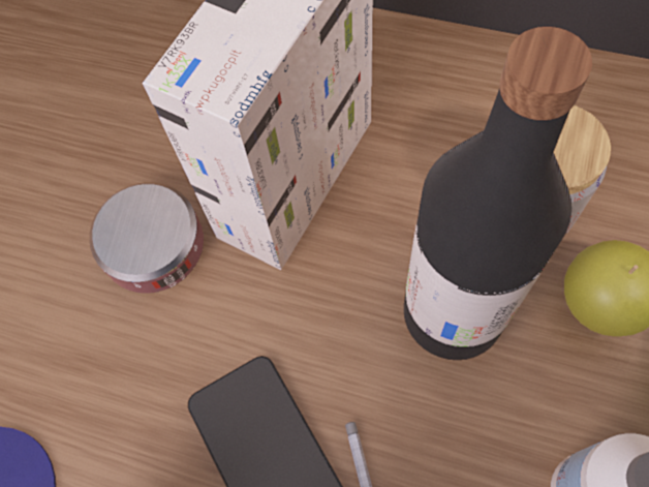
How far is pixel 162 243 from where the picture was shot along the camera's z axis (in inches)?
20.86

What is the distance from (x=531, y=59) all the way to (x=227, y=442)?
34.8cm

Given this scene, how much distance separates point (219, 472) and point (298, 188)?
20.7 centimetres

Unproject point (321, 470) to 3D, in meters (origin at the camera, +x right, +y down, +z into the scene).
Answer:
(-0.002, 0.157, 0.485)

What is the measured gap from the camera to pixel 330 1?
401 millimetres

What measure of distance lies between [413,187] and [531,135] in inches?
11.75

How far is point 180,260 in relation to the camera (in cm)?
52.7

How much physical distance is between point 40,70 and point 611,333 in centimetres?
53.9

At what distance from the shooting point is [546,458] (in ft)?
1.60

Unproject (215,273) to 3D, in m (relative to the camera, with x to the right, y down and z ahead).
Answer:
(-0.087, 0.024, 0.556)

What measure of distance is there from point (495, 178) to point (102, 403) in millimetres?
351

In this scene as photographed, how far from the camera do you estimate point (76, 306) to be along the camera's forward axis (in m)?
0.55

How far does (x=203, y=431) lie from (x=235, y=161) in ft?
0.68

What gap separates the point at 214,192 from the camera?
0.47 metres

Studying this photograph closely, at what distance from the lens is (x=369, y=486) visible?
480 millimetres

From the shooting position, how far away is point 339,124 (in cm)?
52.3

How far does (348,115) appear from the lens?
1.753 feet

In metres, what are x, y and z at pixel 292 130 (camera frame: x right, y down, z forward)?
(-0.020, -0.071, 0.439)
